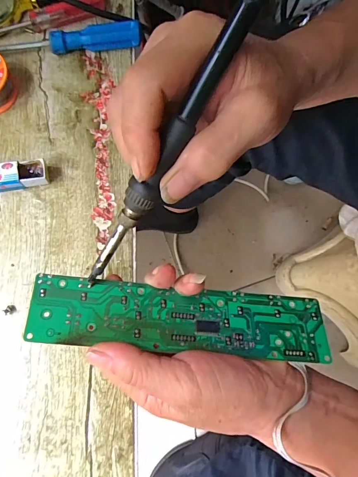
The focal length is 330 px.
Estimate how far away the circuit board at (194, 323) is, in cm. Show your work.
Edges: (30, 306), (327, 335)
Physical span ≈ 20.9 cm
Span in the image = √((327 - 30)² + (335 - 306)²) = 298 px
Depth = focal length · physical span / span in the image = 330 · 20.9 / 298 = 23.1 cm
